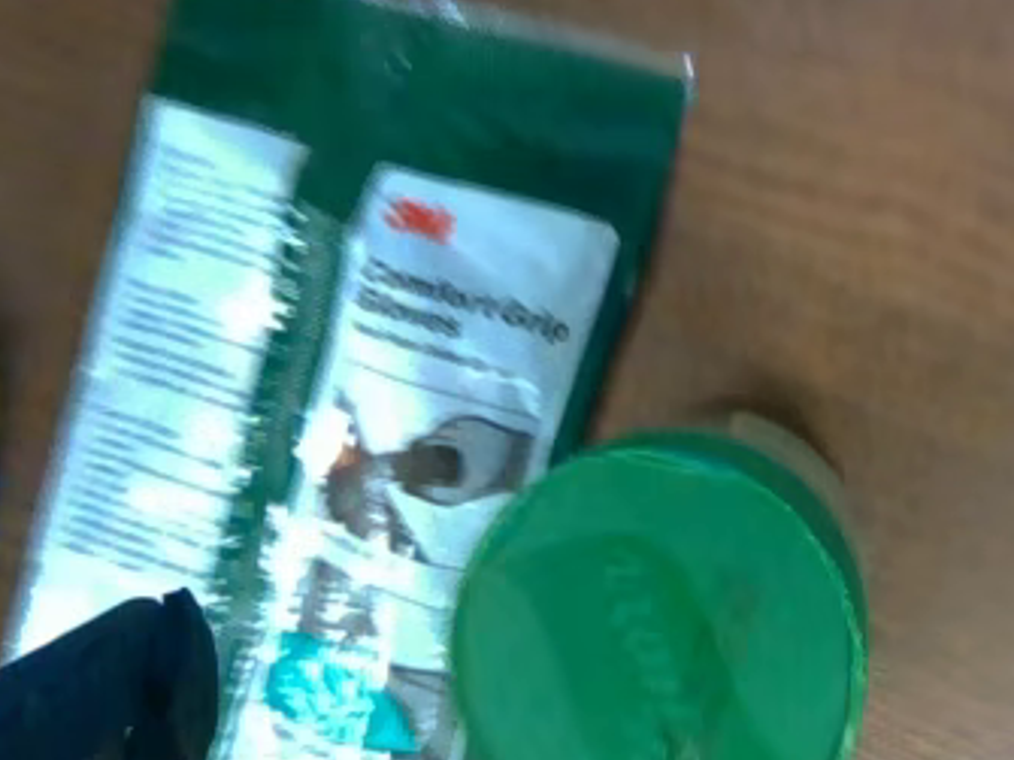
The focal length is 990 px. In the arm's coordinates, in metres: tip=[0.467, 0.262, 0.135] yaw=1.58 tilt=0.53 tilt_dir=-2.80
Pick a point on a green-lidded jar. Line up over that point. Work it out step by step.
Green-lidded jar: at (661, 610)
Going straight down, the gripper lands at: (711, 556)
Offset right in the image ≈ -0.008 m
Offset up in the image ≈ -0.009 m
Image right, in the arm's axes = (cos(yaw), sin(yaw)) = (cos(1.58), sin(1.58)) = (-0.009, 1.000)
Image up, in the arm's axes = (-sin(yaw), cos(yaw)) = (-1.000, -0.009)
Move = offset right × image right + offset up × image up = -0.008 × (-0.009, 1.000) + (-0.009) × (-1.000, -0.009) = (0.009, -0.008) m
Goal = tip + move = (0.467, 0.262) + (0.009, -0.008) = (0.476, 0.254) m
Distance to move = √(0.009² + (-0.008)²) = 0.012 m
Lined up to begin with (within 0.02 m)? 0.012 < 0.02, so yes
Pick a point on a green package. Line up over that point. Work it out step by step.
Green package: at (404, 143)
Going straight down, the gripper lands at: (711, 556)
Offset right in the image ≈ -0.087 m
Offset up in the image ≈ 0.084 m
Image right, in the arm's axes = (cos(yaw), sin(yaw)) = (cos(1.58), sin(1.58)) = (-0.009, 1.000)
Image up, in the arm's axes = (-sin(yaw), cos(yaw)) = (-1.000, -0.009)
Move = offset right × image right + offset up × image up = -0.087 × (-0.009, 1.000) + 0.084 × (-1.000, -0.009) = (-0.083, -0.088) m
Goal = tip + move = (0.467, 0.262) + (-0.083, -0.088) = (0.384, 0.174) m
Distance to move = √((-0.083)² + (-0.088)²) = 0.121 m
Lined up to begin with (within 0.02 m)? 0.121 ≥ 0.02, so no
